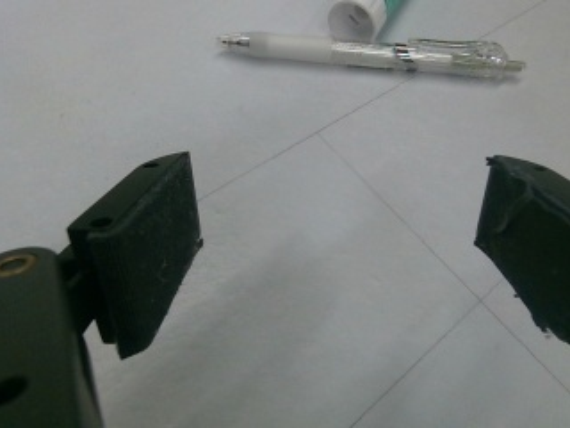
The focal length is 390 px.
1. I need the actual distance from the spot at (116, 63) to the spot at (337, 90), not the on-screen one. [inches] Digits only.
4.1
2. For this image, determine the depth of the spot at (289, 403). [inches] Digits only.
4.6
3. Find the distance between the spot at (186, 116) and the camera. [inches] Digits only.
6.7
